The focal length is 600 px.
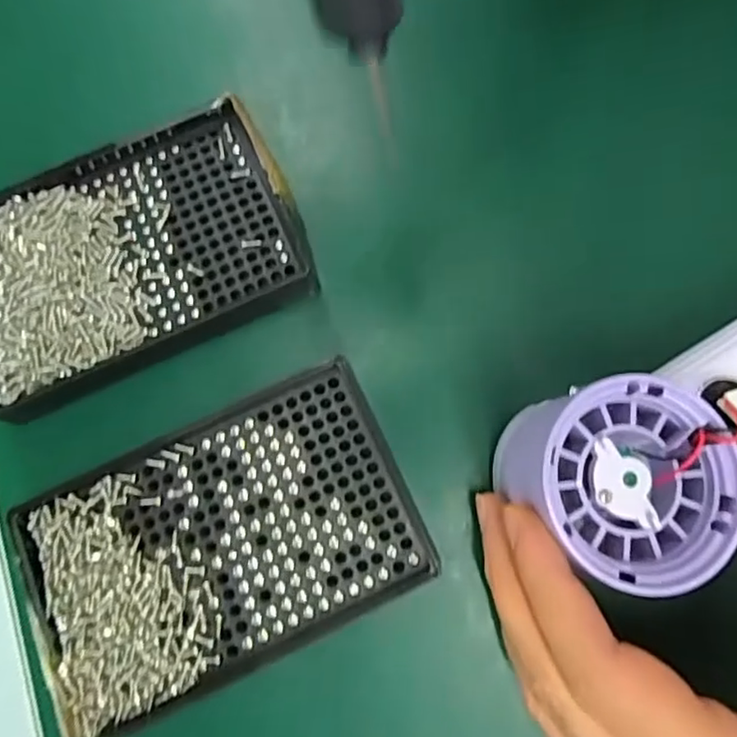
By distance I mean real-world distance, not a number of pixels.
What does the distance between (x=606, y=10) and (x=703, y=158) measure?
0.10 metres

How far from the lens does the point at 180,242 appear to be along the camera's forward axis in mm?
251

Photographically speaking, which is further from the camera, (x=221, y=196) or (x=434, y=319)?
(x=434, y=319)

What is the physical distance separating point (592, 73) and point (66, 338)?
11.69 inches

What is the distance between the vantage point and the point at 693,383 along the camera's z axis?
202mm

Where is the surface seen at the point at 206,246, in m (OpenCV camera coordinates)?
(-0.067, -0.051, 0.250)

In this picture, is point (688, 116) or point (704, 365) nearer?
point (704, 365)

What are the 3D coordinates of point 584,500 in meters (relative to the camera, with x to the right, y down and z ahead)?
(0.067, 0.040, 0.186)

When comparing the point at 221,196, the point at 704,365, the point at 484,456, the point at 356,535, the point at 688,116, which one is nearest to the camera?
the point at 704,365

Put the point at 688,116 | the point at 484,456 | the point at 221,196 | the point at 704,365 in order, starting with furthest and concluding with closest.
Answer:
the point at 484,456, the point at 688,116, the point at 221,196, the point at 704,365

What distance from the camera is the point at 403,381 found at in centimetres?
39.1

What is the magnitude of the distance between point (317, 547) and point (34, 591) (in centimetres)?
10.0

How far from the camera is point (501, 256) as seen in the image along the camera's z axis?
1.236 feet

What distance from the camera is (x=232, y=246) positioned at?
9.81 inches

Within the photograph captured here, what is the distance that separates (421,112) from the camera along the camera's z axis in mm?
344

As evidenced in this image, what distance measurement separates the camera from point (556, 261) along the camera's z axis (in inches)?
14.58

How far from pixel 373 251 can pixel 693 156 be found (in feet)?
0.64

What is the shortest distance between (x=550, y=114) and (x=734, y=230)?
124mm

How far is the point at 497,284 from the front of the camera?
38.2 centimetres

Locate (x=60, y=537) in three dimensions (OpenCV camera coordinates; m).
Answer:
(-0.113, 0.062, 0.235)

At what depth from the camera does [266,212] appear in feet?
0.82

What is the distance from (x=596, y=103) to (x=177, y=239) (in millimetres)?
243

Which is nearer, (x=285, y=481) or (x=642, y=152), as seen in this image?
(x=285, y=481)
